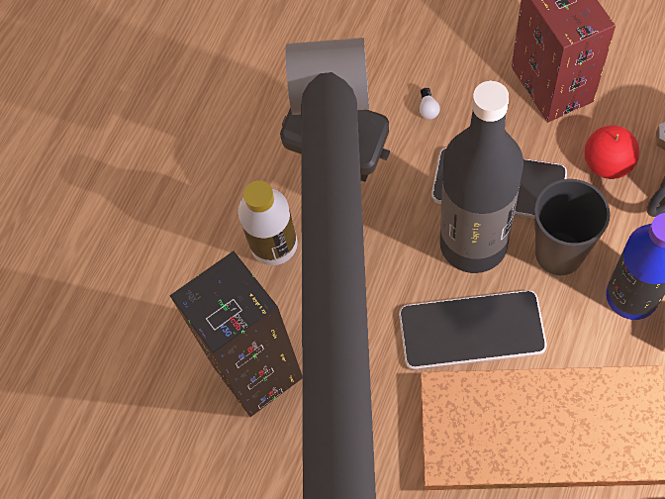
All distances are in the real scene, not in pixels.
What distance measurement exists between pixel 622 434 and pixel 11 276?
0.685 m

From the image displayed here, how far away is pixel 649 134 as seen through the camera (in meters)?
1.178

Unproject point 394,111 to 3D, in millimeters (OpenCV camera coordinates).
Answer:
(73, -164, 1216)

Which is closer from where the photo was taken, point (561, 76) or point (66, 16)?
point (561, 76)

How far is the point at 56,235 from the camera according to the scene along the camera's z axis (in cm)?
118.3

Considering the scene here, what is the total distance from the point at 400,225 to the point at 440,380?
19.5 cm

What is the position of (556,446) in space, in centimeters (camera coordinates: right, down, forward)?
(22.4, 19.6, 101.7)

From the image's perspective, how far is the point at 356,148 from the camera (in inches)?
31.72

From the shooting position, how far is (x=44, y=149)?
1231mm

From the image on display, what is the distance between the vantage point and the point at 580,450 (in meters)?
1.013

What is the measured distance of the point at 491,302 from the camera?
1101mm

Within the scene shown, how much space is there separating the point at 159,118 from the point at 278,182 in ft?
0.563

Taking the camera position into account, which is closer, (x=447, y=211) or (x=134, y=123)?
(x=447, y=211)

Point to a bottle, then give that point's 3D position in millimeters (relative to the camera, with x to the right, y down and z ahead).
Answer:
[267, 224], at (-67, -26, 1063)

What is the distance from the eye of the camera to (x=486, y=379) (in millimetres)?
1051

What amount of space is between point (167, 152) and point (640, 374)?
591mm

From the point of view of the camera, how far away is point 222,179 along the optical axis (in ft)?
3.925

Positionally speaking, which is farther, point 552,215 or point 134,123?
point 134,123
